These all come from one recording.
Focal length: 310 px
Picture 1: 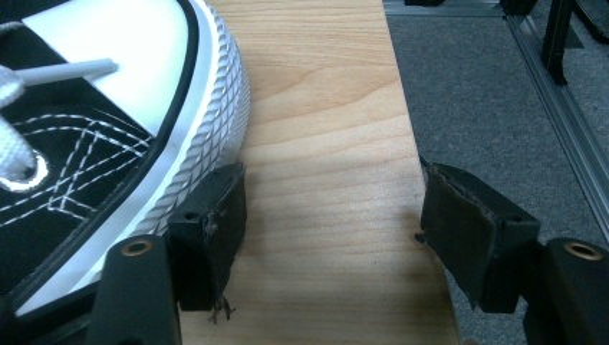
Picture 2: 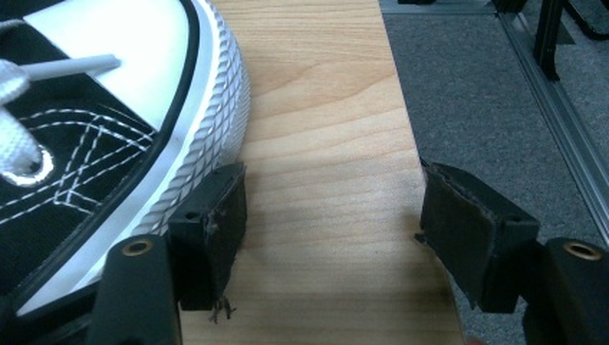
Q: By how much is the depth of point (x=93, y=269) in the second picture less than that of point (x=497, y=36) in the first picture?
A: 95.5cm
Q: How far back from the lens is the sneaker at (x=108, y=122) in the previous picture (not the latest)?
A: roughly 8.4cm
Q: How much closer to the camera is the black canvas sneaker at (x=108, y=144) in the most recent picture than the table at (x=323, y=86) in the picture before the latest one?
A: 5.4cm
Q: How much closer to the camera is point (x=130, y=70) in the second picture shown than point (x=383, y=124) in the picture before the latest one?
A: 4.0cm
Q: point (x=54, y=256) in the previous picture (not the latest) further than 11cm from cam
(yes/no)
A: no
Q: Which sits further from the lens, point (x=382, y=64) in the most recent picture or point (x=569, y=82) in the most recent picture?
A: point (x=569, y=82) in the most recent picture
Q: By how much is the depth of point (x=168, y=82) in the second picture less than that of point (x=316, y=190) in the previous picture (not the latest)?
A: 2.7cm
